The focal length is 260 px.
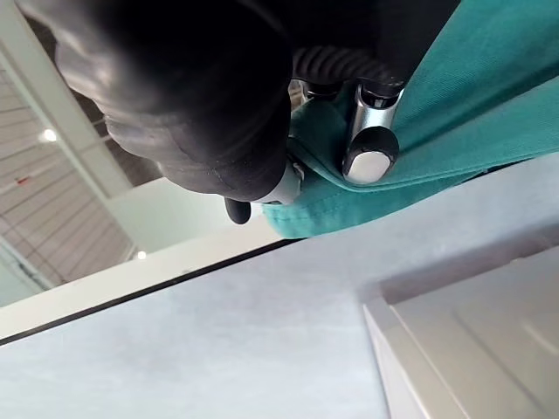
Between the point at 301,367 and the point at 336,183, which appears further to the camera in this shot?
the point at 301,367

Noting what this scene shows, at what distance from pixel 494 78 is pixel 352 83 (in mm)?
72

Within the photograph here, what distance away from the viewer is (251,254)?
1.175 feet

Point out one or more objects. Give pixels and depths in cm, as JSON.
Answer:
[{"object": "teal cloth", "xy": [472, 114], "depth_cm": 12.9}]

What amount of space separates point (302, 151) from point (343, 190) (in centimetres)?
4.2

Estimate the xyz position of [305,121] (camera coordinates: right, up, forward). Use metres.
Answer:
(0.014, 0.042, 0.114)

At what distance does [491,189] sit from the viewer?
0.336 meters

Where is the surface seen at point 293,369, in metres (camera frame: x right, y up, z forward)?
(0.033, -0.262, 0.449)

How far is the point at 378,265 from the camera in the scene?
0.378 metres

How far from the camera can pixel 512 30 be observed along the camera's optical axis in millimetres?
118

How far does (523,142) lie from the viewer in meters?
0.134

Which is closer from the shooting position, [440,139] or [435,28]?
[435,28]

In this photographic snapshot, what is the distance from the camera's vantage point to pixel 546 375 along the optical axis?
0.685ft

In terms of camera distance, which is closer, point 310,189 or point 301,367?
point 310,189

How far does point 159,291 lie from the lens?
360mm

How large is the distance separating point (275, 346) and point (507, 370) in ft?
0.961

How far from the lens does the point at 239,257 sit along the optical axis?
1.186 ft

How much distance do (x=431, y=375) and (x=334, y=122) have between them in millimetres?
254
